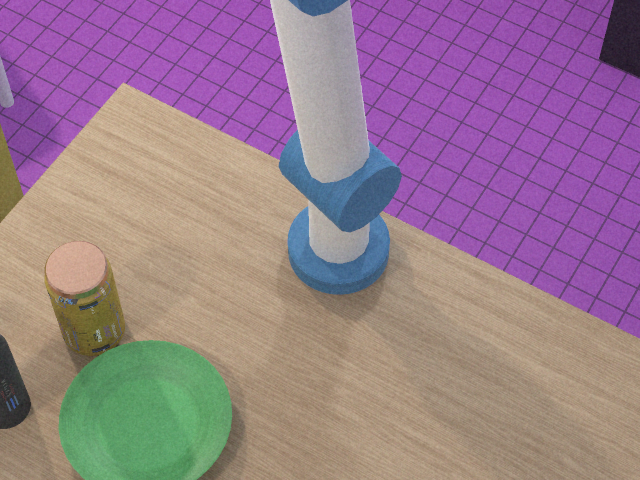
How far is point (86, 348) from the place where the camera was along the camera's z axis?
1681 mm

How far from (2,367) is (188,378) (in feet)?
0.782

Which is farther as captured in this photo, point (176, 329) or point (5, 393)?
point (176, 329)

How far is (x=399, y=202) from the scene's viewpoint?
8.708 feet

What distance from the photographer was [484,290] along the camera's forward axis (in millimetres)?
1753

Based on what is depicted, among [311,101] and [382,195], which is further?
[382,195]

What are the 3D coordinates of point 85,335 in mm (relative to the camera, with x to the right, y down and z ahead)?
(-282, 115, 1653)

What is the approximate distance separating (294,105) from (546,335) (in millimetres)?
474

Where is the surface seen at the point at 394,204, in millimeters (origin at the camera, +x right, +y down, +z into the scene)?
(144, -69, 2652)

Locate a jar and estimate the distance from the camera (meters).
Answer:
(84, 298), 1.590 meters

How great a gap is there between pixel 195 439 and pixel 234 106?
1253mm

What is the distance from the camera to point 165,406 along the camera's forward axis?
1.662 m

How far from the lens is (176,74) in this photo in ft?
9.275

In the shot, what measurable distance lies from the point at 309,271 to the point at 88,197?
32.8cm

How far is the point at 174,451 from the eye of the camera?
1.630m

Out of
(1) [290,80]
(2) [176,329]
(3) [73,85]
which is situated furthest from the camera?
(3) [73,85]

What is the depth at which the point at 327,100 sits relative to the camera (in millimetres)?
1429

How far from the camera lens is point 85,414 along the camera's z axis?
1.650 m
